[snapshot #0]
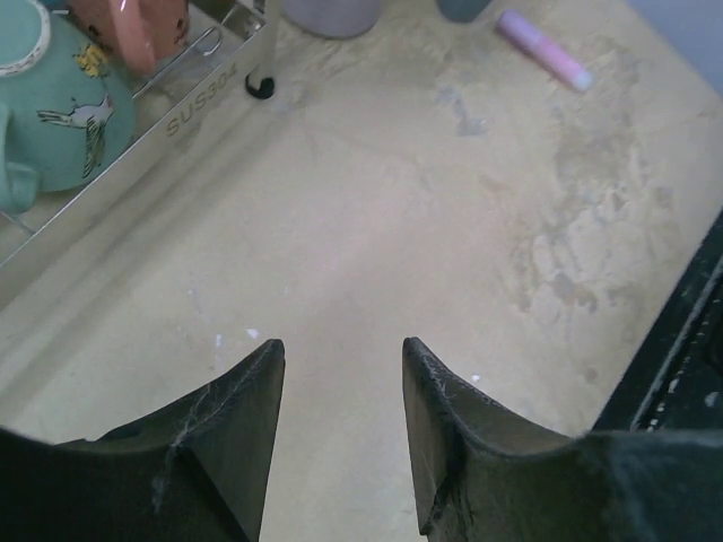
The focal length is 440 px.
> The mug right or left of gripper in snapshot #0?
left
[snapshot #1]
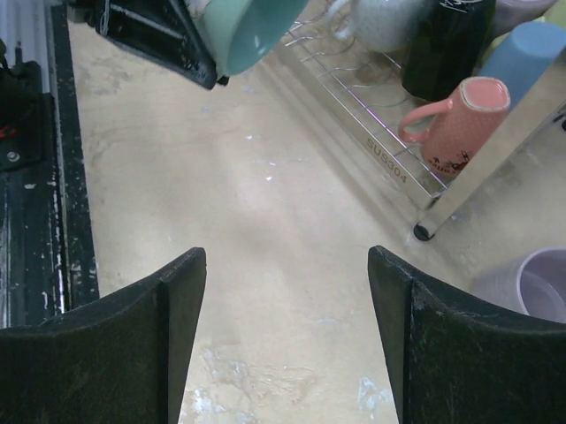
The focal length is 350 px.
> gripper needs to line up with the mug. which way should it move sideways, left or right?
right
